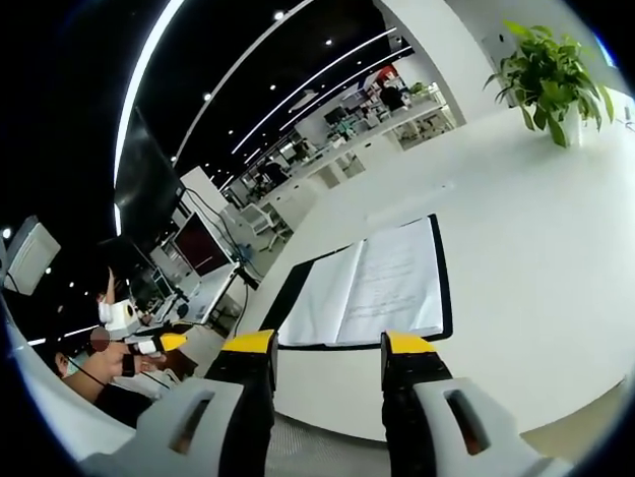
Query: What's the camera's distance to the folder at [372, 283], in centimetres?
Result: 40.8 cm.
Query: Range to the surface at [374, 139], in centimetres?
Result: 221.9 cm.
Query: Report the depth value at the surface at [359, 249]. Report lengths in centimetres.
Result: 53.8 cm.
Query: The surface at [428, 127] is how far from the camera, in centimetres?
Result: 353.3 cm.
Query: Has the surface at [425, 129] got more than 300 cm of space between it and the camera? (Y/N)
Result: Y.
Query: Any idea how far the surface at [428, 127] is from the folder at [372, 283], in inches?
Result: 175.7 in.
